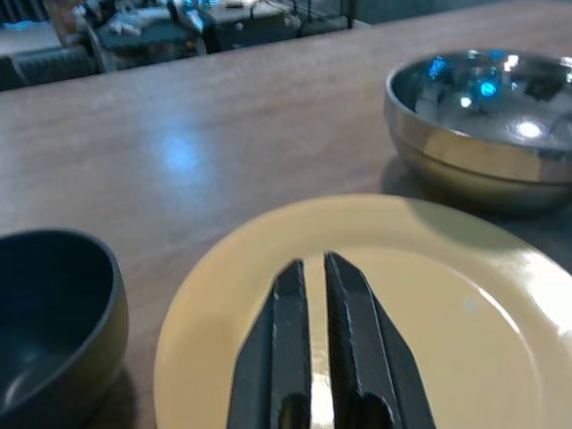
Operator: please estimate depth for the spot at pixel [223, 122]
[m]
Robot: 0.398 meters.
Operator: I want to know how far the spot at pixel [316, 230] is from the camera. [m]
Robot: 0.241 meters.
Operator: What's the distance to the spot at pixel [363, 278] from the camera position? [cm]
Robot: 9.1 centimeters.
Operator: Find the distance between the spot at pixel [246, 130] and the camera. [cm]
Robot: 38.2 centimeters.
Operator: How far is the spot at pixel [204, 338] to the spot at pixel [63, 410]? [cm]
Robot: 6.3 centimeters.
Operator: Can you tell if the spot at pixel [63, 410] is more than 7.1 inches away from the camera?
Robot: No.
